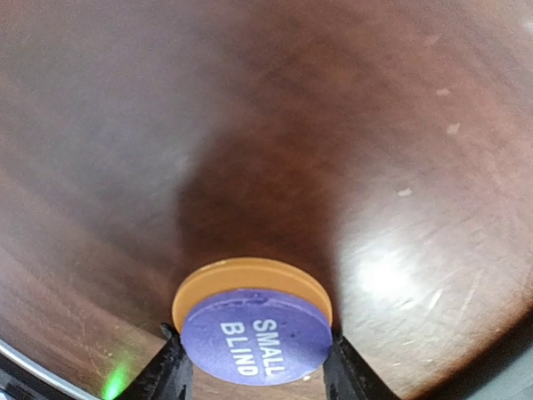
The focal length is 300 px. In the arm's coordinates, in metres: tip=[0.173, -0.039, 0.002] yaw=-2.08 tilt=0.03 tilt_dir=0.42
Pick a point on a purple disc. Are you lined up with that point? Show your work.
Purple disc: at (251, 337)
Where the gripper would land: (259, 348)
Error right in the image ≈ -0.002 m
Error up in the image ≈ 0.020 m
Image right, in the arm's axes = (cos(yaw), sin(yaw)) = (cos(-2.08), sin(-2.08)) = (-0.487, -0.873)
Image up, in the arm's axes = (-sin(yaw), cos(yaw)) = (0.873, -0.487)
Move = error right * image right + error up * image up = -0.002 * (-0.487, -0.873) + 0.020 * (0.873, -0.487) = (0.018, -0.008) m
Target = tip + move = (0.173, -0.039) + (0.018, -0.008) = (0.191, -0.047) m
Length of the move = sqrt(0.018^2 + (-0.008)^2) = 0.01970 m
Lined up (within 0.02 m)? 0.01970 < 0.02, so yes
